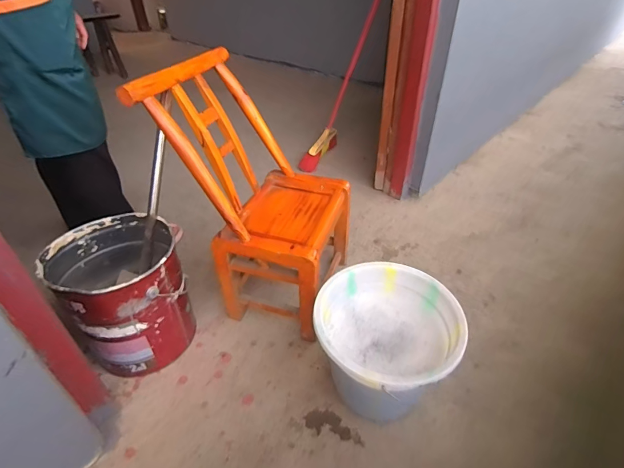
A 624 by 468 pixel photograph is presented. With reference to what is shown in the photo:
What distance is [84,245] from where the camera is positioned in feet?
3.049

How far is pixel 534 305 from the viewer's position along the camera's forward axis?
3.739 ft

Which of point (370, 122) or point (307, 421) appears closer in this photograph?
point (307, 421)

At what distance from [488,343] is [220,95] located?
1.556m

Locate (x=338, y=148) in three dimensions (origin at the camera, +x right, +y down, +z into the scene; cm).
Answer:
(15.6, -50.5, 210.2)

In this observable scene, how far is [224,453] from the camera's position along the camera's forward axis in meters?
0.801

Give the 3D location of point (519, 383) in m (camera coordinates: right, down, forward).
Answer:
(0.547, 0.395, 0.946)

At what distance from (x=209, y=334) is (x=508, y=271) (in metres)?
1.021

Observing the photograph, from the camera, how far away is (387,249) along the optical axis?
133.9 cm

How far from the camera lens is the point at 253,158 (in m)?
1.773

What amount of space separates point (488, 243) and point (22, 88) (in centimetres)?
151.6

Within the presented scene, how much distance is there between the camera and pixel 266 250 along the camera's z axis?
848 mm

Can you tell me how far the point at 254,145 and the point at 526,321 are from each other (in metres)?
1.344

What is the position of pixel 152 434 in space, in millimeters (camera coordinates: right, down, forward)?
(-372, 467, 834)

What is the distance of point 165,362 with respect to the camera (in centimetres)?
95.2

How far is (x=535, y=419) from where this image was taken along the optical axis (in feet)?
2.814

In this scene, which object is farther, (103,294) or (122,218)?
(122,218)

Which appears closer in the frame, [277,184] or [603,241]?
[277,184]

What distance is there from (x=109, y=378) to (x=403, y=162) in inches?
50.42

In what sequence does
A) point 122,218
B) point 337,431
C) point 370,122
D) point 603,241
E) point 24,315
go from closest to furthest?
point 24,315, point 337,431, point 122,218, point 603,241, point 370,122

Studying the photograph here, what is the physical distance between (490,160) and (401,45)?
102.9cm

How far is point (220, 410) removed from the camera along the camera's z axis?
87.8cm

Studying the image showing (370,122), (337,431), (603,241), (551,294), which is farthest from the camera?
(370,122)
